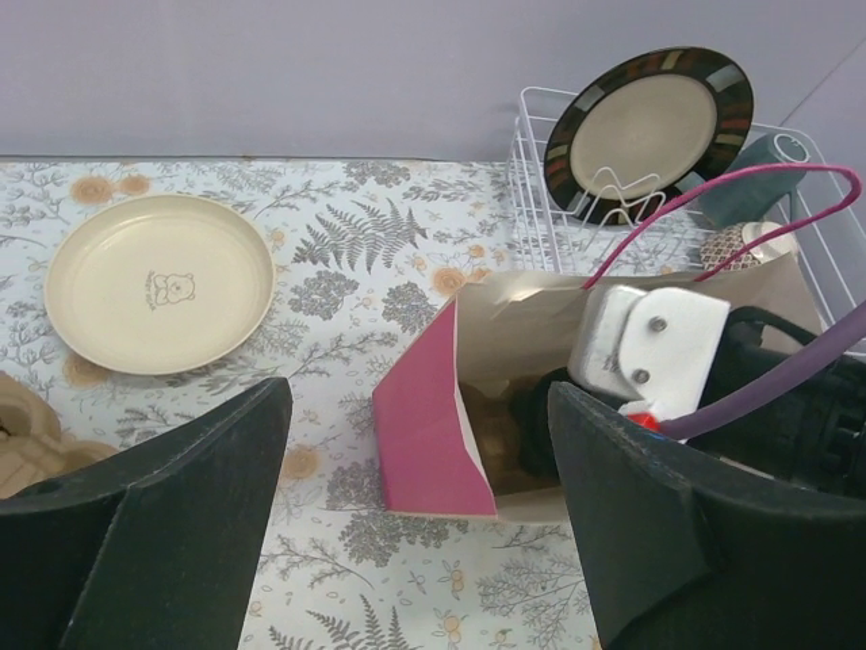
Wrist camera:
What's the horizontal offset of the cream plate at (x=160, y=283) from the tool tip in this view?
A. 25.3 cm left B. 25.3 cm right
A. 25.3 cm left
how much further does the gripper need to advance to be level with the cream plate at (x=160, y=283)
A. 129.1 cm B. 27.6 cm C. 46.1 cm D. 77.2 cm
B. 27.6 cm
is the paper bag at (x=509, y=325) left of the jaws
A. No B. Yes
A. No
